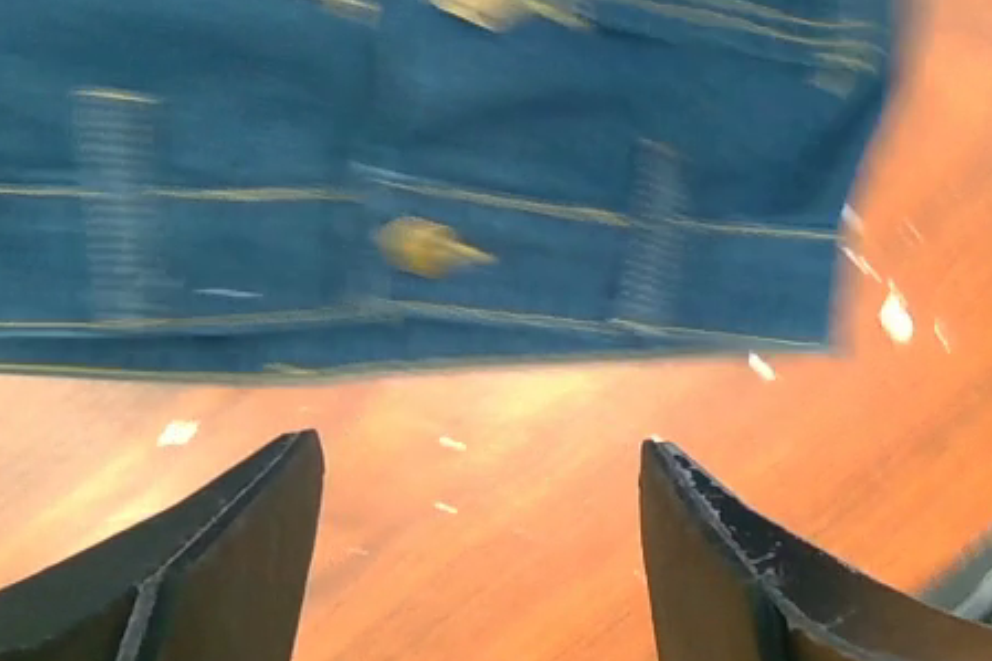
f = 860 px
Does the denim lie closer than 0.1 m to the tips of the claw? no
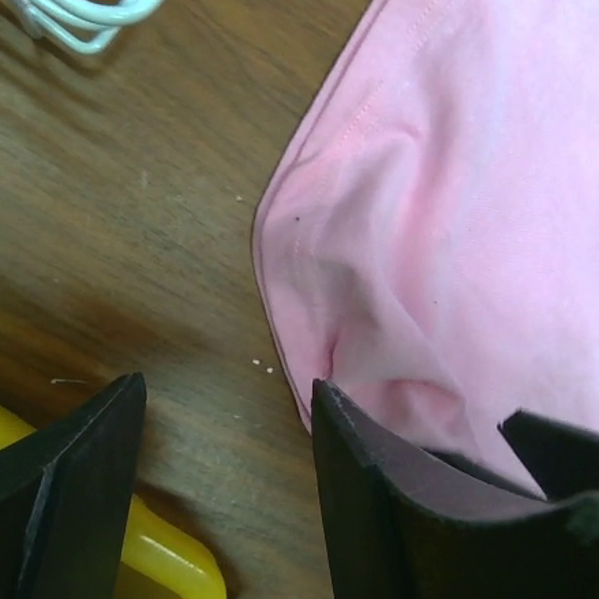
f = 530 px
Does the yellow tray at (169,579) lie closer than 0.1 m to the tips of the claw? yes
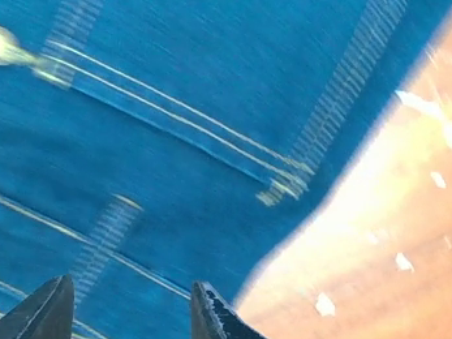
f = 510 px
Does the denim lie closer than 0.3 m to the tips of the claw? yes
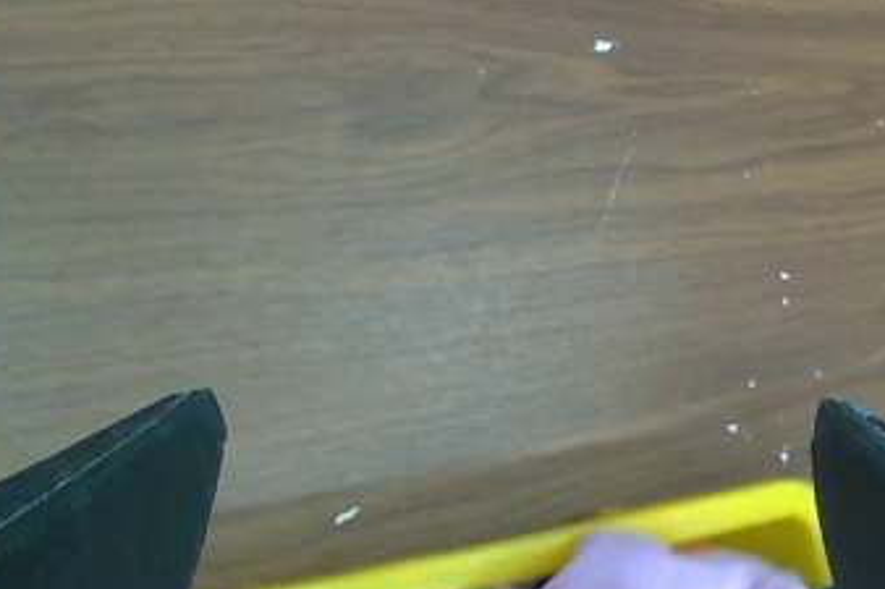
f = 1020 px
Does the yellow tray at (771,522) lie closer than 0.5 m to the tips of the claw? yes
